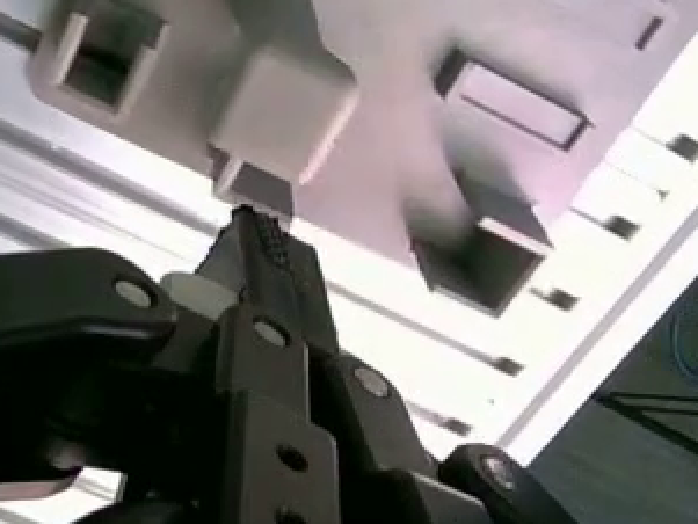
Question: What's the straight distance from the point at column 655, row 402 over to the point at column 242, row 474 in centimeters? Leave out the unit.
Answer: 141.9

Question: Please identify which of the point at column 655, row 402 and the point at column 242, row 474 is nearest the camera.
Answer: point at column 242, row 474

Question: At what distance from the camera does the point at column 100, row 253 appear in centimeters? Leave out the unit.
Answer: 11.9

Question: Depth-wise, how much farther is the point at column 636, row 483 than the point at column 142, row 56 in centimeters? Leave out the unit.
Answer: 130.4

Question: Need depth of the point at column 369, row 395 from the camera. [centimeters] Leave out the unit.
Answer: 12.8

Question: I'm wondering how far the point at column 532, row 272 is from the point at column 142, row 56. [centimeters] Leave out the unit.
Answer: 16.5

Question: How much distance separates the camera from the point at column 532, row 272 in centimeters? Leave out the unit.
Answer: 36.3

